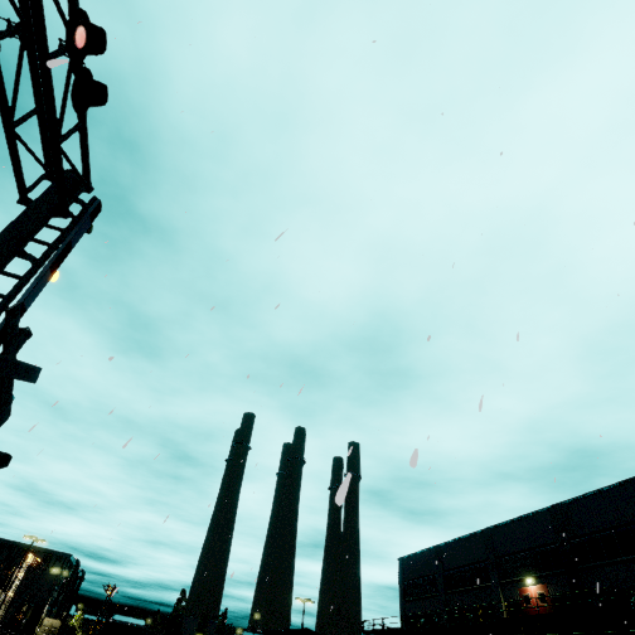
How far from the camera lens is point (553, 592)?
31.9m

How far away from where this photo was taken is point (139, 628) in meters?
27.4

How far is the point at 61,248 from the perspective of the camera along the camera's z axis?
582 cm

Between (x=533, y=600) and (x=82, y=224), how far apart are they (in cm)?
4030

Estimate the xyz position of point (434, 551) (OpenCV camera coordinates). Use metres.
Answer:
(12.08, 24.51, 45.83)

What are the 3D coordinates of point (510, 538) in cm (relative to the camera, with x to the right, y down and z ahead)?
(1603, 1834, 3675)

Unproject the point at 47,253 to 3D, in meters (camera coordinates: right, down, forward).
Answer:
(-5.18, -1.24, 7.24)

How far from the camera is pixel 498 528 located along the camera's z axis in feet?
126

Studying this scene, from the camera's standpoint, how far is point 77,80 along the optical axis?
5.62 metres

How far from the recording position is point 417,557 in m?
48.2

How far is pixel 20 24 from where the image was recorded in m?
5.52

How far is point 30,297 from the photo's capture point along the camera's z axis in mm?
5382

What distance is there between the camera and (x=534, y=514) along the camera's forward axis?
35145mm
